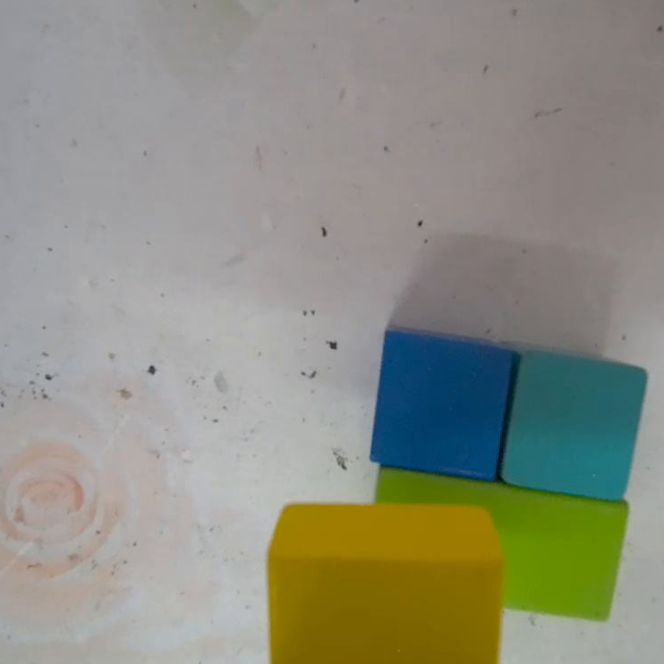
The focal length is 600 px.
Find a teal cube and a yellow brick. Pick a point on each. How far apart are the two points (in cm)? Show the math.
Teal cube: at (574, 425), depth ≈ 13.8 cm
Yellow brick: at (383, 615), depth ≈ 7.6 cm
Gap in the image plane ≈ 4.7 cm
Depth gap = 13.8 - 7.6 = 6.2 cm
Distance = √(gap in the image plane² + depth gap²) = √(4.7² + 6.2²) = 7.8 cm
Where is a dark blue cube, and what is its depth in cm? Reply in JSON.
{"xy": [441, 403], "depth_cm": 13.8}
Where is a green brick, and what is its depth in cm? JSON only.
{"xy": [557, 555], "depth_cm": 14.3}
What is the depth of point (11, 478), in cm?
17.5
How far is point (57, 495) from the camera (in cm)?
17.5
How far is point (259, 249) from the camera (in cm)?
16.5
